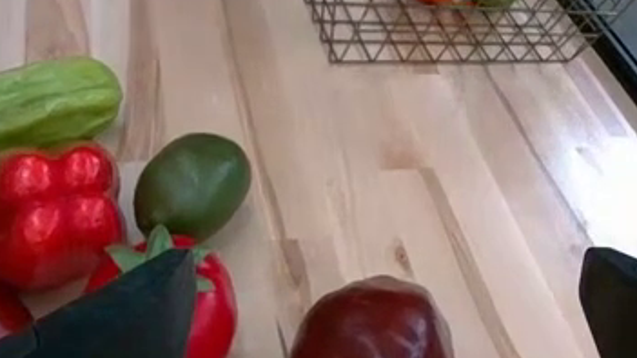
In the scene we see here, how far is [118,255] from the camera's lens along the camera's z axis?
24.9cm

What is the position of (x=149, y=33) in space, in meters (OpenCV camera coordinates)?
(-0.122, -0.106, 0.435)

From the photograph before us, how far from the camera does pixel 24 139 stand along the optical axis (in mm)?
320

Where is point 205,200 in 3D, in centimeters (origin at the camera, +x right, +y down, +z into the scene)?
(-5.7, 1.1, 30.3)

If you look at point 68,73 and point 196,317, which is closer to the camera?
point 196,317

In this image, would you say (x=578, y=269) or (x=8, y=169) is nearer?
(x=8, y=169)

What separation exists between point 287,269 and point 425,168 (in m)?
0.131

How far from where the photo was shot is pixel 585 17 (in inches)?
22.51

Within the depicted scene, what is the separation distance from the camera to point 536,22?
56.1cm

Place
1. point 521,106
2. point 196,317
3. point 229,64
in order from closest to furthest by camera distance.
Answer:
1. point 196,317
2. point 229,64
3. point 521,106

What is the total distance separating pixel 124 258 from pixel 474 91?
0.323m

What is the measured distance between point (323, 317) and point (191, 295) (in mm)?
153

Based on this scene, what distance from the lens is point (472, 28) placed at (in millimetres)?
532

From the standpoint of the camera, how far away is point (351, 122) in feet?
1.378

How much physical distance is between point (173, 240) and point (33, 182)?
6.2 cm

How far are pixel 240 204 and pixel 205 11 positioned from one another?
0.205 m

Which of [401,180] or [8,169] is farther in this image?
[401,180]

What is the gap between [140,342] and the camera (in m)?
0.085

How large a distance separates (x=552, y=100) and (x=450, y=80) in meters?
0.092

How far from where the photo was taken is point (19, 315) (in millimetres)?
261

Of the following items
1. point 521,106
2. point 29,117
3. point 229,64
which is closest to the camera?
point 29,117

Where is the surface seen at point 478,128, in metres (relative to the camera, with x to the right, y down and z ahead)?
(0.123, -0.039, 0.447)

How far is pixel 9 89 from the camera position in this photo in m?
0.317
